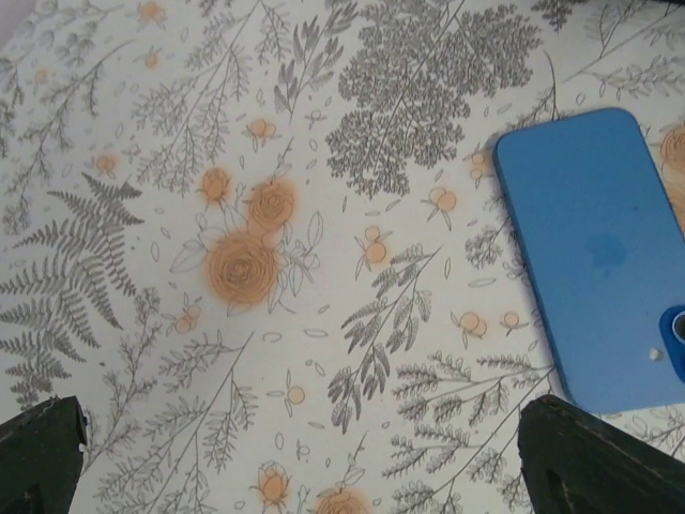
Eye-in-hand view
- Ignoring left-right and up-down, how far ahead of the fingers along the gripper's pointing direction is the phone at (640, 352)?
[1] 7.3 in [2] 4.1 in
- [2]
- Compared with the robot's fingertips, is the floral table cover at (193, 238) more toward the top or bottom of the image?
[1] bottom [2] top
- [2]
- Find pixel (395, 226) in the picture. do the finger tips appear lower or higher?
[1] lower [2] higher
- [1]
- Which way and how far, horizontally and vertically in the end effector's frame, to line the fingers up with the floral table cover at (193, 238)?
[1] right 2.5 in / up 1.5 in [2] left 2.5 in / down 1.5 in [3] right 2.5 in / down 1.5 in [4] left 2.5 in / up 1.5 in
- [2]
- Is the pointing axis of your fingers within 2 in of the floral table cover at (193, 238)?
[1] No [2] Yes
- [1]
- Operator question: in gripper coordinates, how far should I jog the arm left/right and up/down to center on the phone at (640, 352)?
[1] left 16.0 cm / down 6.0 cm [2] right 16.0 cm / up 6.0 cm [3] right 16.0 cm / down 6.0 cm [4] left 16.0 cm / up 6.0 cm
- [3]
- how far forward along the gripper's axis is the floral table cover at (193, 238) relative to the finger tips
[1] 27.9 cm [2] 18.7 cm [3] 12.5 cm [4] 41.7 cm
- [2]
